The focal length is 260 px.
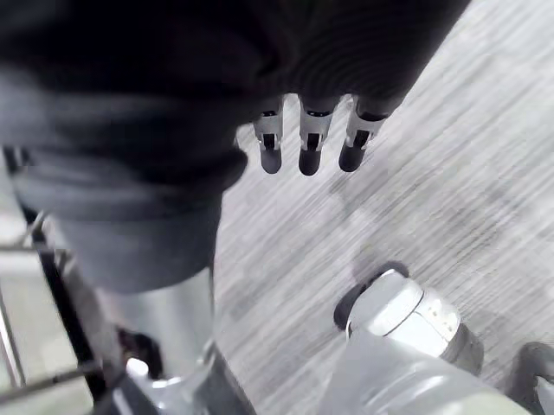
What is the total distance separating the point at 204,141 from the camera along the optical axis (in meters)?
0.065

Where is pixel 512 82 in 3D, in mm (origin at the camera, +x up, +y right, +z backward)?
(294, 527, -559)

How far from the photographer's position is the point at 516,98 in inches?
21.78

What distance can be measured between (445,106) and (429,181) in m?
0.179

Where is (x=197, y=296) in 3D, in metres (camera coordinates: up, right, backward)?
(-0.028, -0.025, -0.092)

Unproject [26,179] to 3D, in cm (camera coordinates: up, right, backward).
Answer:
(0.9, -5.7, -6.2)

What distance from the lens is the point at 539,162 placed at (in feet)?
1.704

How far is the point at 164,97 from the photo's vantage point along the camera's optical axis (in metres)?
0.054

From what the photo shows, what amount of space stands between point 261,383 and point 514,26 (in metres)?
1.026

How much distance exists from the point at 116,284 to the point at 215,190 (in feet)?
0.144

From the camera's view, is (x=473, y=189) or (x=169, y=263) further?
(x=473, y=189)

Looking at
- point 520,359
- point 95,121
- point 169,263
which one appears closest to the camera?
point 95,121

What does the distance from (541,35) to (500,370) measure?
0.713 meters

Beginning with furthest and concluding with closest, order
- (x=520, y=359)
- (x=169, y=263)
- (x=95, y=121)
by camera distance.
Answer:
(x=520, y=359), (x=169, y=263), (x=95, y=121)

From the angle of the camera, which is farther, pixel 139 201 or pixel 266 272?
pixel 266 272

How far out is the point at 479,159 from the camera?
0.563 metres

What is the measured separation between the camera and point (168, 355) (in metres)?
0.098

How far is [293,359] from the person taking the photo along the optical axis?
642 mm

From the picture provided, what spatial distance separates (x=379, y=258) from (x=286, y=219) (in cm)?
24.3

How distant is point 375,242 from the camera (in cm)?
61.4

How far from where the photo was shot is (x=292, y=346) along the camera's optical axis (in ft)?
2.126

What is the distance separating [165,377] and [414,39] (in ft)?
0.462

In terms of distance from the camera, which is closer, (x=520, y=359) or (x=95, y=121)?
(x=95, y=121)
